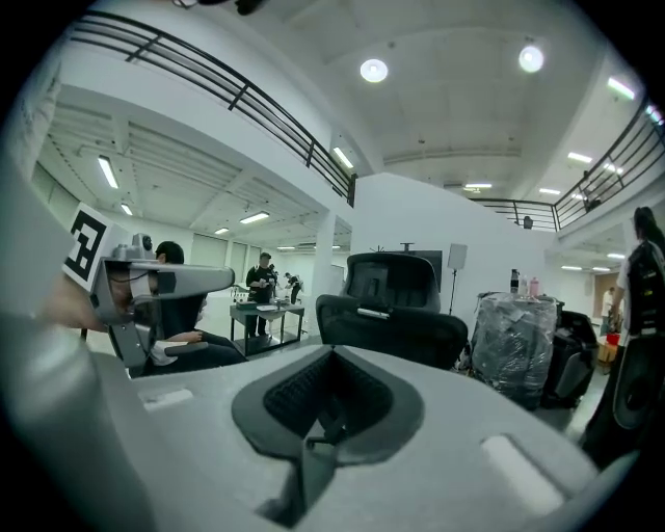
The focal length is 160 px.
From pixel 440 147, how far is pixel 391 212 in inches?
180.41

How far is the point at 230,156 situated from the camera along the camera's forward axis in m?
1.460

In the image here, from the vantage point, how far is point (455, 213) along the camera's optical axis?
8.129 ft

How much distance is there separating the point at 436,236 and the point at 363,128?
438.8 cm

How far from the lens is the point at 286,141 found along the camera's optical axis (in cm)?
215.0

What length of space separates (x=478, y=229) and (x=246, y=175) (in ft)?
13.044

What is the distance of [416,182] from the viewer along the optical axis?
9.621ft

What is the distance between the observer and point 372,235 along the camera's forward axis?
3.314 m

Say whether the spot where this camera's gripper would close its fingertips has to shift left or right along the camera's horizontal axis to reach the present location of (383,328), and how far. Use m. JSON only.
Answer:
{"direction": "right", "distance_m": 0.146}

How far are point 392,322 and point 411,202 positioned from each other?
10.776ft

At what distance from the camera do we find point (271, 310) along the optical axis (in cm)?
201.0

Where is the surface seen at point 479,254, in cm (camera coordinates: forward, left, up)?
(215.3, -252.0, 20.8)

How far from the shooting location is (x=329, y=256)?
2904 mm

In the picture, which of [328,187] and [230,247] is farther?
[230,247]

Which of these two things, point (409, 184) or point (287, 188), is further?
point (409, 184)

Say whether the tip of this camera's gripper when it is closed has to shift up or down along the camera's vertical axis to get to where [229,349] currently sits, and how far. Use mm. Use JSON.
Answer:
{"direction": "down", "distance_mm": 531}

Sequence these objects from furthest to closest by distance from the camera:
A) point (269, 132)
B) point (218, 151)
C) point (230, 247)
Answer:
point (230, 247)
point (269, 132)
point (218, 151)

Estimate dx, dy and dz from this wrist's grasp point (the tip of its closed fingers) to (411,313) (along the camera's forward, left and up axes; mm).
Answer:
(269, -208, -71)

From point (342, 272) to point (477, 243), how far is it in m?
3.181

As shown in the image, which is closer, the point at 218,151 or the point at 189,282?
the point at 189,282

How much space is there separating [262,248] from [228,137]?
6829mm

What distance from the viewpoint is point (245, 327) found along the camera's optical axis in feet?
5.270

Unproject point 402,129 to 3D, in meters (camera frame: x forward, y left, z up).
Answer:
(4.210, -2.381, 4.804)

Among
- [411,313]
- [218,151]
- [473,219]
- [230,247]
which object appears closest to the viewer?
[411,313]

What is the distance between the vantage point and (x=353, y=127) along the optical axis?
12.155 feet

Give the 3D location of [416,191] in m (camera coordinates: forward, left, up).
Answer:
(2.915, -1.717, 1.571)

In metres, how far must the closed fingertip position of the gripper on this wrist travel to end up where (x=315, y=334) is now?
2.843
